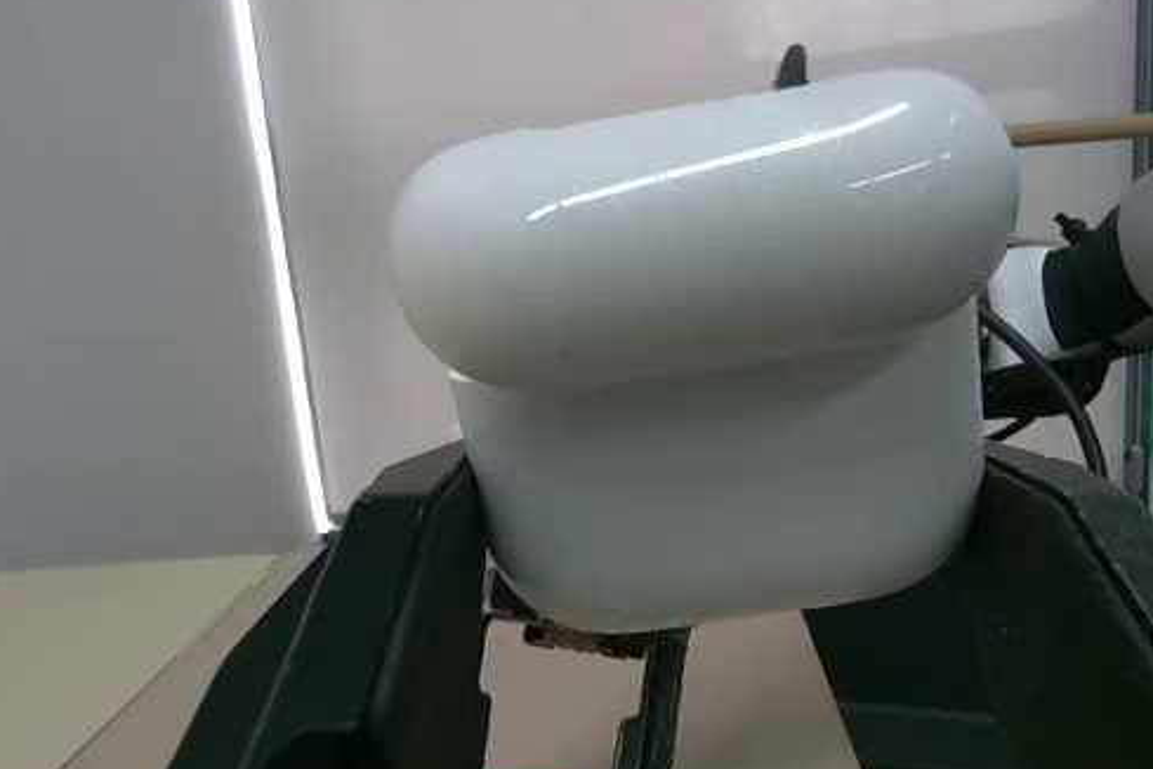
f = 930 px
Q: Planning a pinch grasp on the case: how wide is it in mm?
A: ~48 mm
